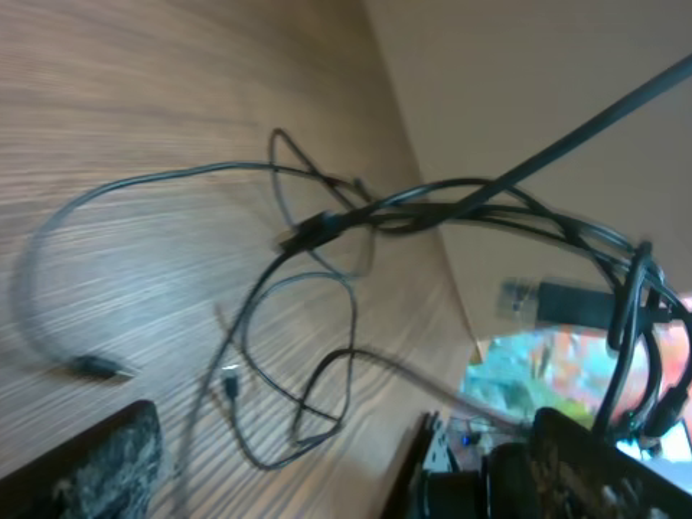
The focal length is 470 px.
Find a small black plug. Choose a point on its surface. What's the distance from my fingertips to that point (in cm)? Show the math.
Where the fingertips would meet: pixel (346, 426), depth ≈ 9.5 cm
Small black plug: pixel (92, 366), depth ≈ 23.8 cm
Forward = object depth − fingertip depth = 23.8 − 9.5 = 14.3 cm
Right of the fingertips ≈ -13.2 cm
Down from the fingertips ≈ 2.1 cm
Total distance = √(forward² + right² + down²) = √(14.3² + (-13.2)² + 2.1²) = 19.6 cm
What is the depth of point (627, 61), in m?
0.776
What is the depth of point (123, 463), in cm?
7.9
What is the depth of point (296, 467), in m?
0.362
